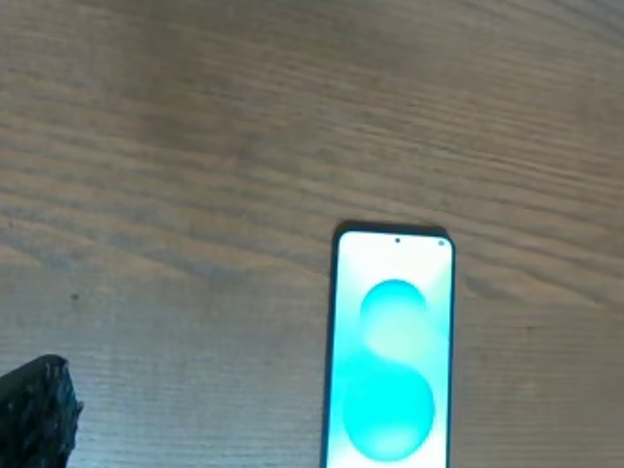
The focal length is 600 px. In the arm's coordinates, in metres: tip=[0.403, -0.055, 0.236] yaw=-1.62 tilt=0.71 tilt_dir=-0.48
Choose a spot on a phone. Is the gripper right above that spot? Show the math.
Phone: at (393, 261)
Going straight down, the gripper lands at: (209, 324)
Error right in the image ≈ 0.102 m
Error up in the image ≈ 0.037 m
Image right, in the arm's axes = (cos(yaw), sin(yaw)) = (cos(-1.62), sin(-1.62)) = (-0.049, -0.999)
Image up, in the arm's axes = (-sin(yaw), cos(yaw)) = (0.999, -0.049)
Move = error right × image right + error up × image up = 0.102 × (-0.049, -0.999) + 0.037 × (0.999, -0.049) = (0.032, -0.104) m
New position = tip + move = (0.403, -0.055) + (0.032, -0.104) = (0.435, -0.159) m
Distance to move = √(0.032² + (-0.104)²) = 0.109 m
Lined up (within 0.02 m)? 0.109 ≥ 0.02, so no
